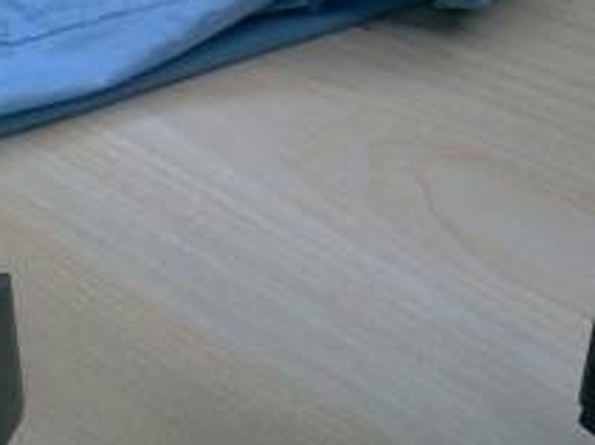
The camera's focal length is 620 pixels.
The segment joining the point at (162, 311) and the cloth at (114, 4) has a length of 97 mm.
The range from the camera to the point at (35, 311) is 139 mm.
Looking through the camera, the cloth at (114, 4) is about 181 mm away.
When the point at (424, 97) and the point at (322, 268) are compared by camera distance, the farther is the point at (424, 97).
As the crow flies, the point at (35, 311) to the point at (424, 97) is 120 mm.
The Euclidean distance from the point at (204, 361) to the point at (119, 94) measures 84 mm.
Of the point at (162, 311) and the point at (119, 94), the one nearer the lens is the point at (162, 311).
